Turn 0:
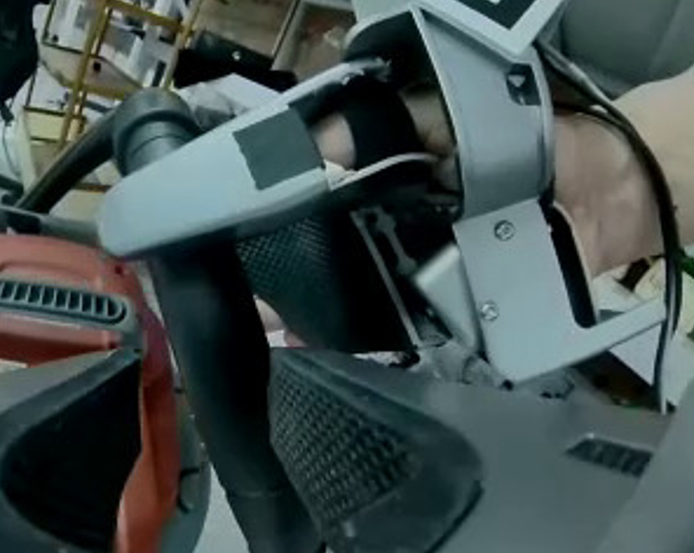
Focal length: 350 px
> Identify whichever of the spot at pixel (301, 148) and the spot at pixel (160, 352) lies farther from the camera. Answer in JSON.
{"value": "spot at pixel (160, 352)"}
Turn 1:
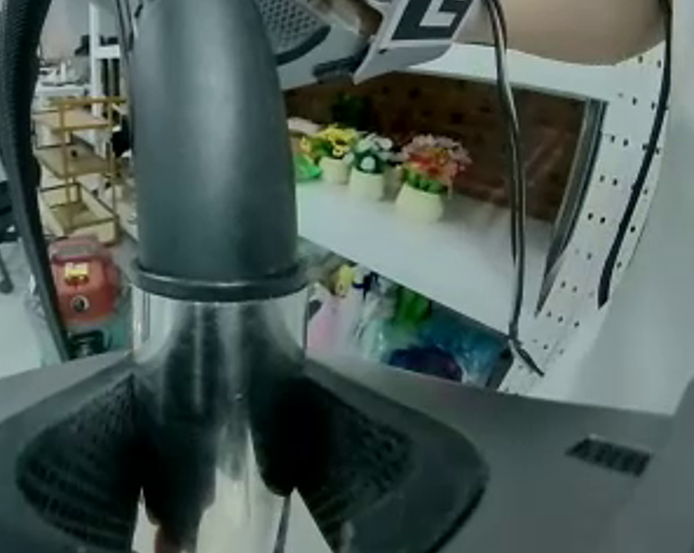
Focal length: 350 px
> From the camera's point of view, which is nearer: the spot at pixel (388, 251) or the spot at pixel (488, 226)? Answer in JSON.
{"value": "spot at pixel (388, 251)"}
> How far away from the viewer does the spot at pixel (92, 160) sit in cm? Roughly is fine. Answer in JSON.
{"value_cm": 136}
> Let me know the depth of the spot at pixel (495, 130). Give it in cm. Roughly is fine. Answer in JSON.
{"value_cm": 116}
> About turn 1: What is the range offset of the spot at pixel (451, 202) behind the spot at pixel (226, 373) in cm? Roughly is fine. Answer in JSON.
{"value_cm": 104}
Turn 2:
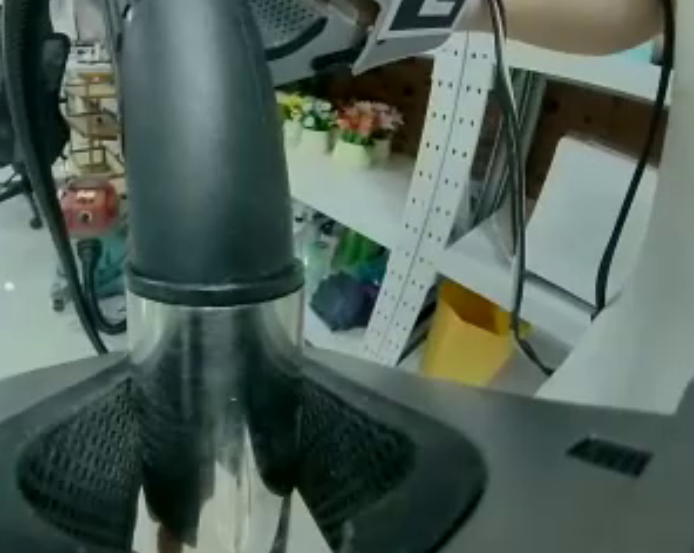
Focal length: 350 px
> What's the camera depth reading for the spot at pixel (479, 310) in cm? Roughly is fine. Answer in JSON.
{"value_cm": 100}
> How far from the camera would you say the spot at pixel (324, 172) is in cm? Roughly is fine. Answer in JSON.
{"value_cm": 108}
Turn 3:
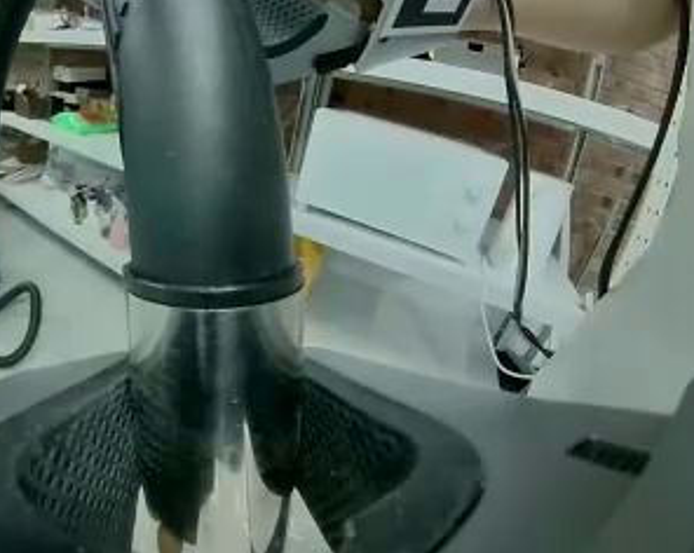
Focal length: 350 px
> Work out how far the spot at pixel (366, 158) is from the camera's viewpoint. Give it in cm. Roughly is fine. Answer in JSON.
{"value_cm": 83}
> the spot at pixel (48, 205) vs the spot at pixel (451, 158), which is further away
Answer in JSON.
{"value": "spot at pixel (48, 205)"}
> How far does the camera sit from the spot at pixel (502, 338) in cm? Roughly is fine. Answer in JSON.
{"value_cm": 150}
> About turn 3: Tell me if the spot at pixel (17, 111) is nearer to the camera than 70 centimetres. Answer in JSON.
{"value": false}
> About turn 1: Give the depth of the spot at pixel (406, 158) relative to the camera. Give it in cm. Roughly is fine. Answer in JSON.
{"value_cm": 90}
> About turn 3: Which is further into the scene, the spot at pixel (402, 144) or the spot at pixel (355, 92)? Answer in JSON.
{"value": "spot at pixel (355, 92)"}
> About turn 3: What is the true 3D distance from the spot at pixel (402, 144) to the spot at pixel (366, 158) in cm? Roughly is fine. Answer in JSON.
{"value_cm": 9}
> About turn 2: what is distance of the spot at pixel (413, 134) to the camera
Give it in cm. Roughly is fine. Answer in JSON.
{"value_cm": 139}
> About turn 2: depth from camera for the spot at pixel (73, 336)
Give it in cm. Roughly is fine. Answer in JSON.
{"value_cm": 100}
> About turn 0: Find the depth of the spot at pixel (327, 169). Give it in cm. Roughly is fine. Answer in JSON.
{"value_cm": 11}
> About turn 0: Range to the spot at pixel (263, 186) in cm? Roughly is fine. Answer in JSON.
{"value_cm": 10}
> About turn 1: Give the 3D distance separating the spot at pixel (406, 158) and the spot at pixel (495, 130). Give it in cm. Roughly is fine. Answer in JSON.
{"value_cm": 47}
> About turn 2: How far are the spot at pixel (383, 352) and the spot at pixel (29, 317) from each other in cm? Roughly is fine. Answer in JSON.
{"value_cm": 120}
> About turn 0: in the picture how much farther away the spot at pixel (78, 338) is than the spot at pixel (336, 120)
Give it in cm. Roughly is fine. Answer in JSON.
{"value_cm": 9}
